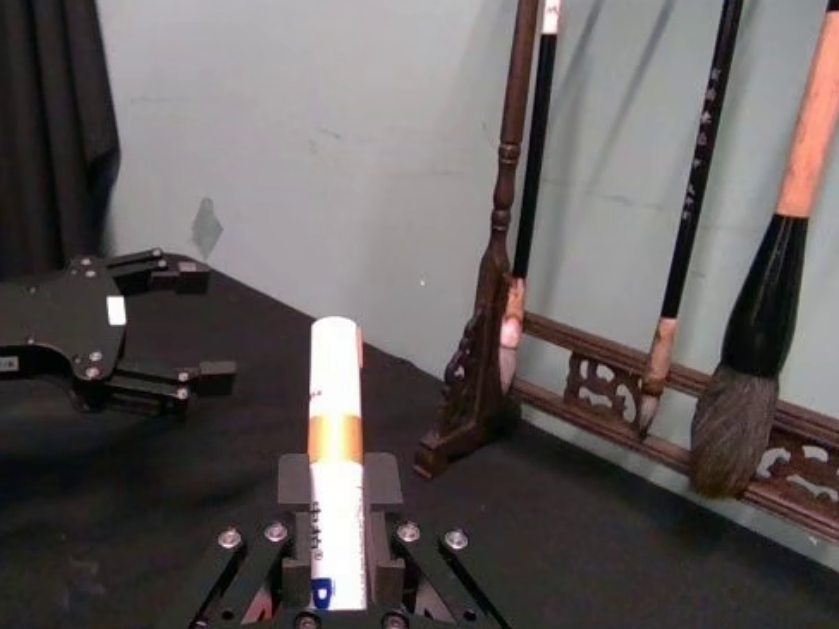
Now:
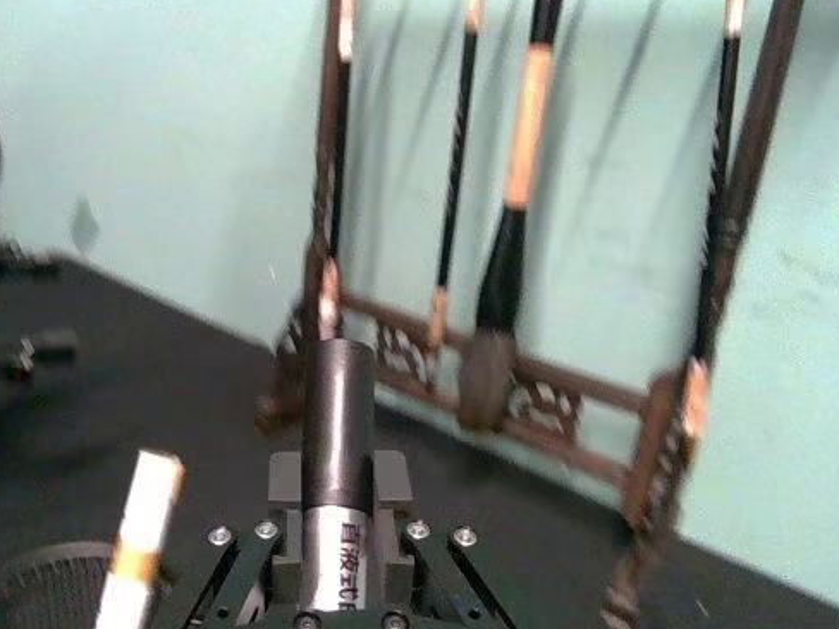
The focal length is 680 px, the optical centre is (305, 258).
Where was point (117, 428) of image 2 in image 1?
[260, 460]
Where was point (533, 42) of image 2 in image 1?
[835, 4]
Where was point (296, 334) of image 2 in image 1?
[468, 363]
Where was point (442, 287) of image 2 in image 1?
[671, 316]
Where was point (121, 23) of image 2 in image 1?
[253, 9]
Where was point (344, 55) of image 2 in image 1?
[548, 28]
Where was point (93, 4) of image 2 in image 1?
out of view
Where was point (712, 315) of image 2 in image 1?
out of view
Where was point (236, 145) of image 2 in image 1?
[384, 140]
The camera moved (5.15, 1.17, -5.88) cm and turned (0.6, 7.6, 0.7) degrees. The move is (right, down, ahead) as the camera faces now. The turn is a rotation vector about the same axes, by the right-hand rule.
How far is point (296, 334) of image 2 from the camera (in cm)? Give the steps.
Same point in image 1: (468, 363)
Lens distortion: small
Without the rotation = (468, 363) rotated by (-0.6, -7.6, -0.7) degrees = (376, 366)
Disparity in x = 376 - 296 = 80 px
Pixels from centre = 376 - 305 = 71 px
Depth = (focal length × move right - pixels from centre × move ahead) / disparity = (680 × 5.15 - 71 × (-5.88)) / 80 = (3502 - (-417.48)) / 80 = 3919.48 / 80 = 49.0 cm
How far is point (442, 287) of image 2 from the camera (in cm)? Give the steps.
Same point in image 1: (671, 316)
Lens distortion: small
Without the rotation = (671, 316) rotated by (-0.6, -7.6, -0.7) degrees = (563, 316)
Disparity in x = 563 - 442 = 121 px
Pixels from centre = 563 - 305 = 258 px
Depth = (focal length × move right - pixels from centre × move ahead) / disparity = (680 × 5.15 - 258 × (-5.88)) / 121 = (3502 - (-1517.04)) / 121 = 5019.04 / 121 = 41.5 cm
